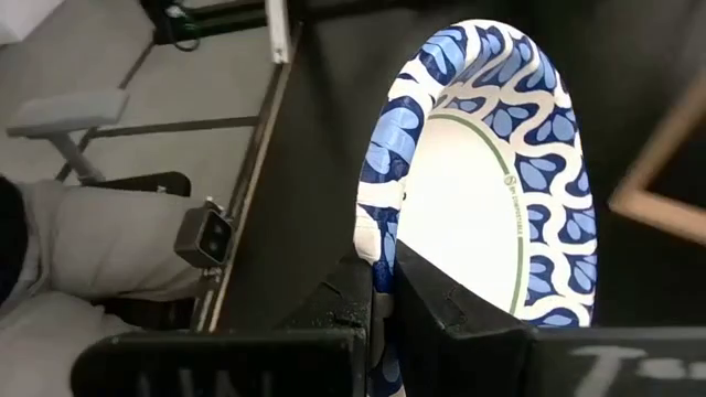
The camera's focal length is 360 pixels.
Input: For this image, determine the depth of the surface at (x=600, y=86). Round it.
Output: 38 centimeters
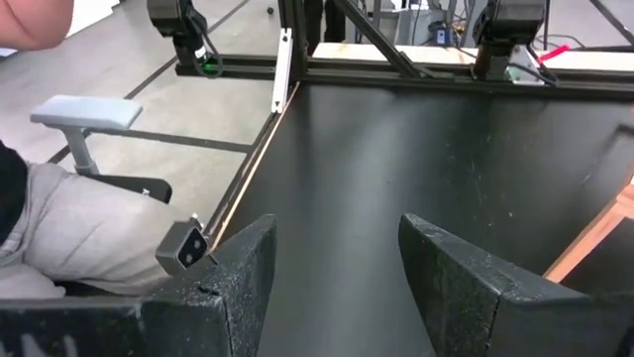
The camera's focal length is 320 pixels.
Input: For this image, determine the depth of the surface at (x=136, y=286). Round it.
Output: 70 centimeters
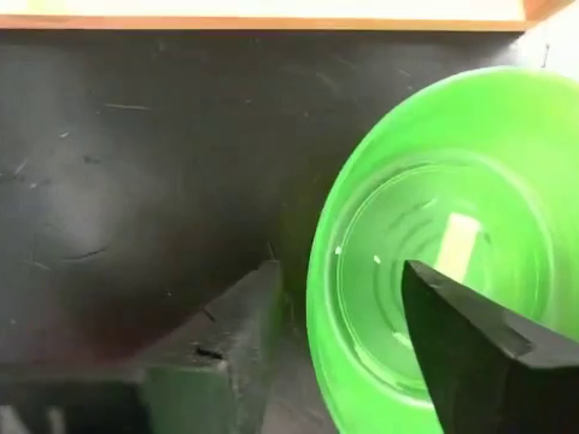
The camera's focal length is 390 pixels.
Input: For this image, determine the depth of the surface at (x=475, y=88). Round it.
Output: 10 centimeters
